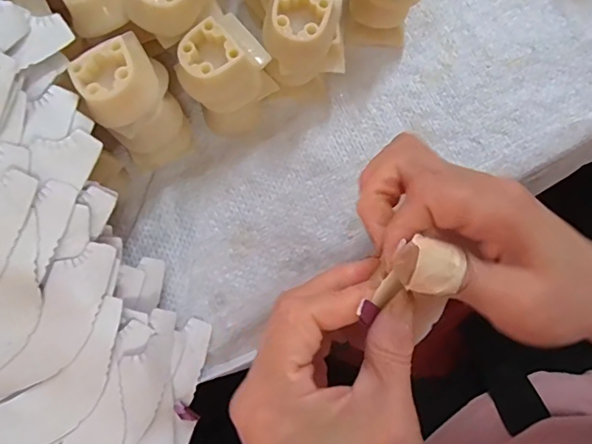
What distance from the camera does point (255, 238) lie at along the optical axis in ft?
0.94

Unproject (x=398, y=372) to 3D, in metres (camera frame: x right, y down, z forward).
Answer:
(0.040, 0.058, 0.184)

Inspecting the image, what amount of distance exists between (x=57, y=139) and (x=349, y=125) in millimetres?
164

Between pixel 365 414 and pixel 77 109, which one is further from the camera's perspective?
pixel 77 109

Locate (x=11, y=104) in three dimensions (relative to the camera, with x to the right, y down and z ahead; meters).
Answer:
(-0.132, -0.055, 0.222)

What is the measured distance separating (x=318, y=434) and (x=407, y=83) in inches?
8.59

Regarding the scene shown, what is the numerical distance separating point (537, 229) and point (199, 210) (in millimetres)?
189

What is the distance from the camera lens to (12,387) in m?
0.26

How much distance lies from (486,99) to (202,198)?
0.19 m

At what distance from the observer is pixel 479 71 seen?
0.972 feet

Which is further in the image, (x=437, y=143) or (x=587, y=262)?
(x=437, y=143)

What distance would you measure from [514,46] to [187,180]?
0.755 ft

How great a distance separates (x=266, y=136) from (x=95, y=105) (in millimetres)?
103

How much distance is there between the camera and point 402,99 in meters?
0.30

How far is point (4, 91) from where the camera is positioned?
0.22 meters

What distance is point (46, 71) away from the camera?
0.24m

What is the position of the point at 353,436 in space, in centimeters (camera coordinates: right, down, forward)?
(2.1, 7.7, 17.4)

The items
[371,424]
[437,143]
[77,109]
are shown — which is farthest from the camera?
[437,143]

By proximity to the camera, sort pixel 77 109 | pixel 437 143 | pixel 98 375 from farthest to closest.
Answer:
1. pixel 437 143
2. pixel 98 375
3. pixel 77 109

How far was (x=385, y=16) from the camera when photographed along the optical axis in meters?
0.28

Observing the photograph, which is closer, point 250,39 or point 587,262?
point 587,262

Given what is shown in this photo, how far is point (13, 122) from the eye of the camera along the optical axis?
22.6cm

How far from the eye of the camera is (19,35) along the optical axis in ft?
0.74
